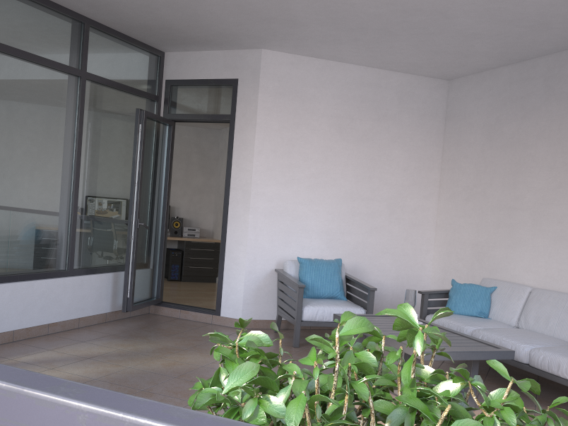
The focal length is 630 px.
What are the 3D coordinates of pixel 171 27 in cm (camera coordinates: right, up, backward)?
(-106, 174, -592)

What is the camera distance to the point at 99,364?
4678 mm

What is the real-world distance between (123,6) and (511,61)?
3732 millimetres

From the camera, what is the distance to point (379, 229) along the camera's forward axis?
278 inches

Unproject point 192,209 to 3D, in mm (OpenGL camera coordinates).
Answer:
(-1641, 62, -11185)

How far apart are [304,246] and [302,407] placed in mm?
5969

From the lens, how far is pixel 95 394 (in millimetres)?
597

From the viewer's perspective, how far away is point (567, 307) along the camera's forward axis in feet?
17.1

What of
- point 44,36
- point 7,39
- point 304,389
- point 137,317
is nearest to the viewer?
point 304,389

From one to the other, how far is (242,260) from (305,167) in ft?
3.93

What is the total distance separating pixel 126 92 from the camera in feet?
21.0

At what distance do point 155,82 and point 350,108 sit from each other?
214 cm

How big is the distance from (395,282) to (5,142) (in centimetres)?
435

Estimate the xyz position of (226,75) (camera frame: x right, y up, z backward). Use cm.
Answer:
(-61, 144, -662)

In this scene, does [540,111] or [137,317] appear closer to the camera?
[540,111]

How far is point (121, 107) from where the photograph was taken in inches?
250

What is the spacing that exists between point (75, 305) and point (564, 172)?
4.62m

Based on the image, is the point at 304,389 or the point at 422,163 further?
the point at 422,163

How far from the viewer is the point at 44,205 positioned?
545 cm

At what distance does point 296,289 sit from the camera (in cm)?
589

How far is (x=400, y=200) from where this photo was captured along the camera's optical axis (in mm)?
7145

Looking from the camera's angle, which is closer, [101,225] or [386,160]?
[101,225]

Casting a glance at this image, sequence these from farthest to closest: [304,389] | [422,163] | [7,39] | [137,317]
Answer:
1. [422,163]
2. [137,317]
3. [7,39]
4. [304,389]
